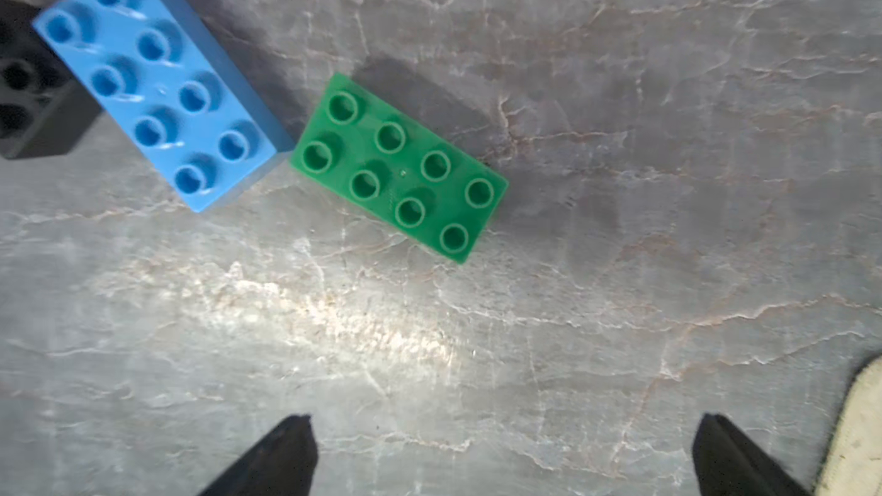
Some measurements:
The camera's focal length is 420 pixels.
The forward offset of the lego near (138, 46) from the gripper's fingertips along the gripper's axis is 0.062 meters.
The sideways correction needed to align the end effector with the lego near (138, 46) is 0.104 meters to the left.
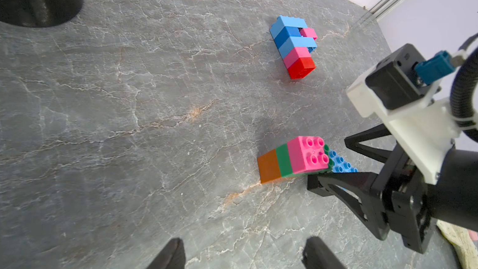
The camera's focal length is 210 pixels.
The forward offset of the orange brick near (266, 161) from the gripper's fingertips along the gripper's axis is 0.145 meters.
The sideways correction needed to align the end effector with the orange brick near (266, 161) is 0.031 meters to the right.
